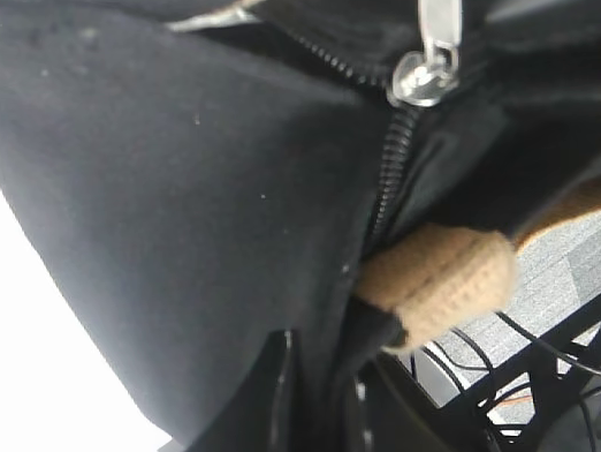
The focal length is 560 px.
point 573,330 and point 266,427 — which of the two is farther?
point 573,330

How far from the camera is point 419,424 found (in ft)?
0.28

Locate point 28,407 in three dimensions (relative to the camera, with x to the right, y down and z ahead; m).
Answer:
(-0.137, 0.091, 0.288)

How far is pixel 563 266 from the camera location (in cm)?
143.3

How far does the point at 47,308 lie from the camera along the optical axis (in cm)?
28.5

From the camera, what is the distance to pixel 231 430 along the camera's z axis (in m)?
0.09

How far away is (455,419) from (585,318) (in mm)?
156

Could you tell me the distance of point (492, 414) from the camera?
21.76 inches

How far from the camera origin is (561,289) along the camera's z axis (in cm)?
144.5

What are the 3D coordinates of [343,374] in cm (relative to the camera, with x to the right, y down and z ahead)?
(0.7, 2.5, 9.7)

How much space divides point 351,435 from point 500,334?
137.9cm

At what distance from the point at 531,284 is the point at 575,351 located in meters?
0.97

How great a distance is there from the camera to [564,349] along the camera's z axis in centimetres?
48.4

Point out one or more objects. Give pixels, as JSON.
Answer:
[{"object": "zipper", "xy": [390, 173]}]

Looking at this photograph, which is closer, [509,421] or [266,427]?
[266,427]

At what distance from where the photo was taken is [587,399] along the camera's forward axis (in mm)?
468

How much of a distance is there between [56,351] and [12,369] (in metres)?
0.02
